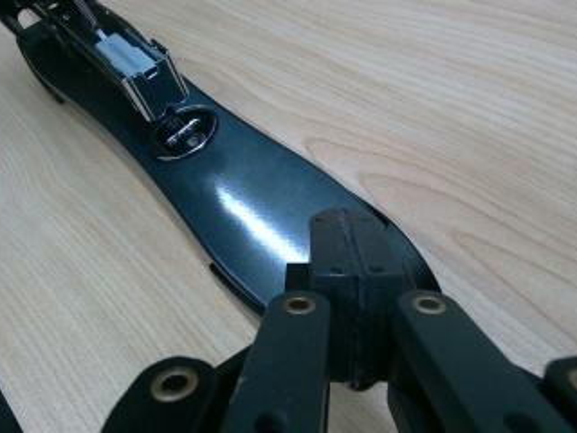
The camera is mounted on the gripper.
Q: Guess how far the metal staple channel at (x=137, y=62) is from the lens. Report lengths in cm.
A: 13.0 centimeters.
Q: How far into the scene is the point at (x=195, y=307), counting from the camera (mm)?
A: 131 millimeters.
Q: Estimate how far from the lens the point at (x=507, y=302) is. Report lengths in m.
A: 0.113 meters.
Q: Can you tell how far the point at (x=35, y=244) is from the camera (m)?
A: 0.156 meters.
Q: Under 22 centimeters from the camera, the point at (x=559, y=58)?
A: Yes.
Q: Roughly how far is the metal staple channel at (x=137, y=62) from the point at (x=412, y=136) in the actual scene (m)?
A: 0.102 meters.
